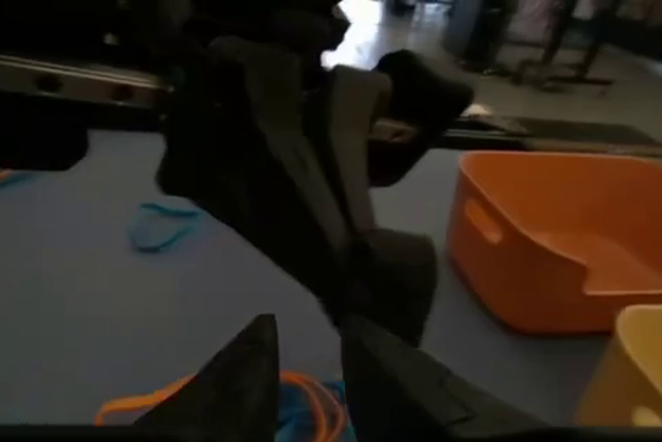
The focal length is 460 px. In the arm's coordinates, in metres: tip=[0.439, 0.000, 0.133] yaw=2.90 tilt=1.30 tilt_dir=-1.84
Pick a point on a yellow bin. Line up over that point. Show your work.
Yellow bin: at (651, 390)
Where the gripper would land: below the image
Offset right in the image ~ 0.158 m
Offset up in the image ~ 0.044 m
Image right, in the arm's axes = (cos(yaw), sin(yaw)) = (cos(2.90), sin(2.90)) = (-0.971, 0.239)
Image up, in the arm's axes = (-sin(yaw), cos(yaw)) = (-0.239, -0.971)
Move = offset right * image right + offset up * image up = 0.158 * (-0.971, 0.239) + 0.044 * (-0.239, -0.971) = (-0.164, -0.005) m
New position = tip + move = (0.439, 0.000) + (-0.164, -0.005) = (0.275, -0.005) m
Distance to move = sqrt((-0.164)**2 + (-0.005)**2) = 0.164 m
Lined up already (within 0.02 m)? 0.164 >= 0.02, so no
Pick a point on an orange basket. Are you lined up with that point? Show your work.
Orange basket: at (579, 243)
Where the gripper would land: below the image
Offset right in the image ~ 0.287 m
Offset up in the image ~ 0.265 m
Image right, in the arm's axes = (cos(yaw), sin(yaw)) = (cos(2.90), sin(2.90)) = (-0.971, 0.239)
Image up, in the arm's axes = (-sin(yaw), cos(yaw)) = (-0.239, -0.971)
Move = offset right * image right + offset up * image up = 0.287 * (-0.971, 0.239) + 0.265 * (-0.239, -0.971) = (-0.342, -0.189) m
New position = tip + move = (0.439, 0.000) + (-0.342, -0.189) = (0.097, -0.189) m
Distance to move = sqrt((-0.342)**2 + (-0.189)**2) = 0.391 m
Lined up (within 0.02 m)? 0.391 >= 0.02, so no
